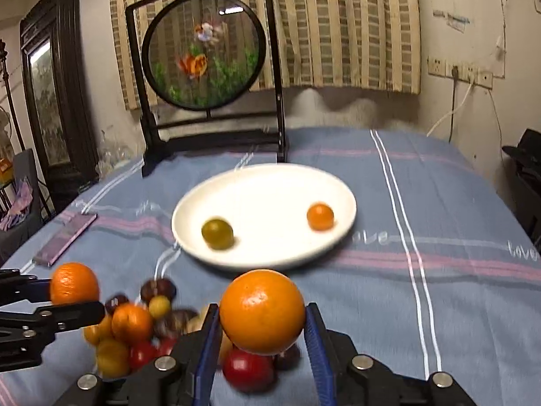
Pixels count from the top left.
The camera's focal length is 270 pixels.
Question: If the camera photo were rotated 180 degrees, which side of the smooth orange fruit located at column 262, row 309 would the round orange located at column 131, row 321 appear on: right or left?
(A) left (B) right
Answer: (B)

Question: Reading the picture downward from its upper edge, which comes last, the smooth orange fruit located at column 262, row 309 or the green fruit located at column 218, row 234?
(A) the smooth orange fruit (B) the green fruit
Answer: (A)

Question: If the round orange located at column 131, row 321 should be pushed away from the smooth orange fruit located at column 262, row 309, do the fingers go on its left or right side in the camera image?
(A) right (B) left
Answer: (A)

